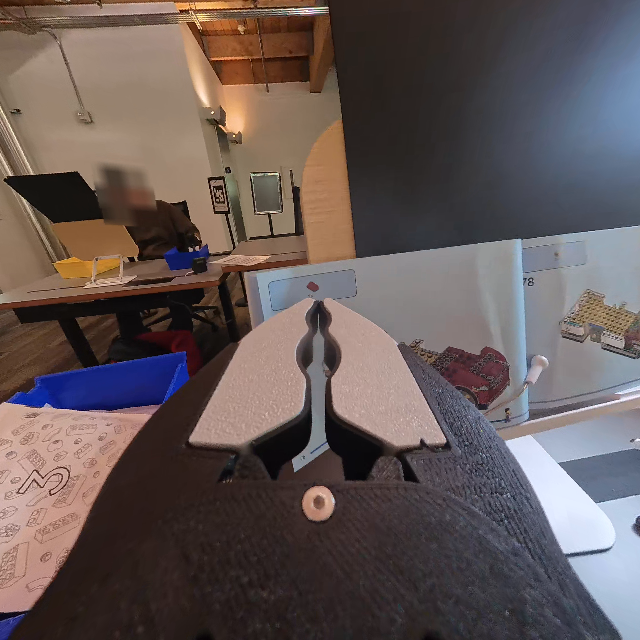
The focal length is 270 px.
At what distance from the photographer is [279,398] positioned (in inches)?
2.96

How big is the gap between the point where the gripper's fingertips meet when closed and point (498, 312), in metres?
0.121

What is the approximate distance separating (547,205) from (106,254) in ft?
6.345

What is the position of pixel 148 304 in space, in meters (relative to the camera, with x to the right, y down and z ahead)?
(-0.943, -0.085, 1.474)

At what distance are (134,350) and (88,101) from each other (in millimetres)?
3856

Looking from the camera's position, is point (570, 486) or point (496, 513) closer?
point (496, 513)

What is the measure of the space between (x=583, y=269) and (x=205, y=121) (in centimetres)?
482.7

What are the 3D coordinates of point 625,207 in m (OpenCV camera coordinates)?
(0.231, -0.085, 0.203)

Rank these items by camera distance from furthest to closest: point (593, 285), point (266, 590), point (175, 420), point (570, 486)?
point (570, 486), point (593, 285), point (175, 420), point (266, 590)

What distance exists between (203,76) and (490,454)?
5.551 metres

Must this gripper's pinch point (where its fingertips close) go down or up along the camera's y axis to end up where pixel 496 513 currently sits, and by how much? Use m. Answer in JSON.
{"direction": "down", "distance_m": 0.046}

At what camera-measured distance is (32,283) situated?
1638 mm

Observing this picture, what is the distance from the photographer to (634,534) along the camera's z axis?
0.262 m

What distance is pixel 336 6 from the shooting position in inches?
6.19

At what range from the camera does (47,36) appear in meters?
3.022

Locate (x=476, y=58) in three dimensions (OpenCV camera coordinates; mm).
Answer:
(101, -168, 173)

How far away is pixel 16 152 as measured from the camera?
3313 mm

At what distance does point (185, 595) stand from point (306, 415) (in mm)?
38

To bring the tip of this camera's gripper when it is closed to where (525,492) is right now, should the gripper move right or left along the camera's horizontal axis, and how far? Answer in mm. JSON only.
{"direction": "right", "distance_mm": 43}

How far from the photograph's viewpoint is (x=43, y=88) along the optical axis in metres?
3.208

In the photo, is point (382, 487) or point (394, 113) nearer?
point (382, 487)

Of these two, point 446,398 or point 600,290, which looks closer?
point 446,398

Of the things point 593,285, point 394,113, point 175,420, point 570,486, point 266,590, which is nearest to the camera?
point 266,590

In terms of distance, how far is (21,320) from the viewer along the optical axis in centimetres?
142.5

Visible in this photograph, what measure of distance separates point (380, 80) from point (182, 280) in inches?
58.97

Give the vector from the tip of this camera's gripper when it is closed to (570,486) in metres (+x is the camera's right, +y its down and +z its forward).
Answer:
(0.283, 0.196, 0.159)

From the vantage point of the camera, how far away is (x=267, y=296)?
152 mm
